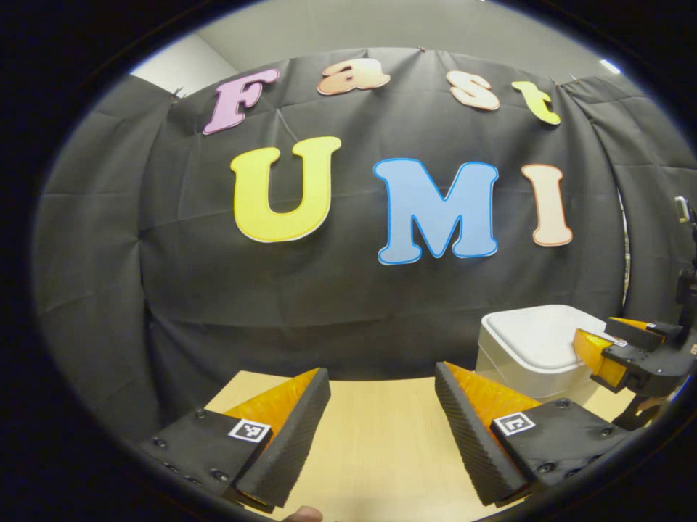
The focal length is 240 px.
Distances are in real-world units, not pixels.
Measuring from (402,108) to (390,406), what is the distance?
3.290ft

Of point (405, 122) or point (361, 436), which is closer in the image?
point (361, 436)

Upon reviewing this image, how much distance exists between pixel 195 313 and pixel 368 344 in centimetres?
62.2

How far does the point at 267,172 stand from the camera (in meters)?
0.640

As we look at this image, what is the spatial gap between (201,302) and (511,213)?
1090mm

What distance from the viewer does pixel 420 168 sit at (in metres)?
0.602

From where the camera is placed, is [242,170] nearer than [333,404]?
No

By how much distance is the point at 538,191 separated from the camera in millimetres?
555

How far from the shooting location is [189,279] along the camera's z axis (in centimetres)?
67.6

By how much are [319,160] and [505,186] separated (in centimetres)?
59.5

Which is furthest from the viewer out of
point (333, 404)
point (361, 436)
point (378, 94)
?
point (378, 94)

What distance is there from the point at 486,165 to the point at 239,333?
1.028 m

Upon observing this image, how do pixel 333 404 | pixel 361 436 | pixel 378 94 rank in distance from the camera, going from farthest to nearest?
pixel 378 94
pixel 333 404
pixel 361 436

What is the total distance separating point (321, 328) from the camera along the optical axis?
0.667 meters

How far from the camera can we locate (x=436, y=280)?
0.630 metres

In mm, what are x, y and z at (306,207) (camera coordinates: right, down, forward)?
(-122, -173, 643)

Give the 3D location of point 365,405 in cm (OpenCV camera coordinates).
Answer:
(3.3, 42.2, 48.8)

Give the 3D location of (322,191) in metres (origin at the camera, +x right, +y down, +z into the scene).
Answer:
(-0.077, -0.226, 0.638)

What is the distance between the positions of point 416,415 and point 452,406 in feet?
1.561

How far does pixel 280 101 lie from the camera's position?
2.047 feet

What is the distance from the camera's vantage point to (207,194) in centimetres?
65.4

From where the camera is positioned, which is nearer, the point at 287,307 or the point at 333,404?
the point at 333,404

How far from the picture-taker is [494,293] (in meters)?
0.611
